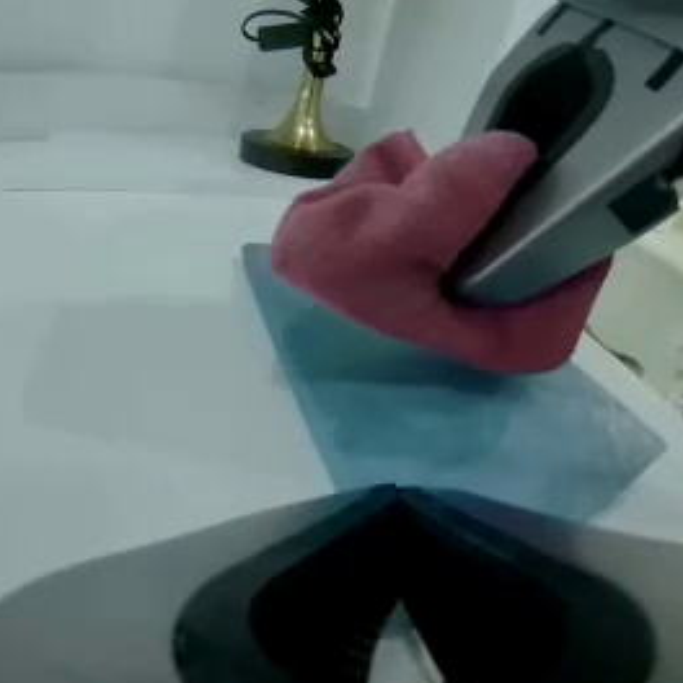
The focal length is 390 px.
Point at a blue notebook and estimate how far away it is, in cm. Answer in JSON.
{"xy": [391, 412], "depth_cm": 15.0}
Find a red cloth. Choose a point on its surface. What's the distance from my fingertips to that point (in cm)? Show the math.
Where the fingertips would meet: pixel (418, 473), depth ≈ 11.0 cm
Red cloth: pixel (371, 244), depth ≈ 10.4 cm
Ahead = object depth − fingertip depth = 10.4 − 11.0 = -0.6 cm
Right of the fingertips ≈ -1.4 cm
Down from the fingertips ≈ -6.7 cm
Distance = √(ahead² + right² + down²) = √((-0.6)² + (-1.4)² + (-6.7)²) = 6.9 cm
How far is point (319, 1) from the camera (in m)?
0.336
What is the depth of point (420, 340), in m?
0.132
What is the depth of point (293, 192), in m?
0.356
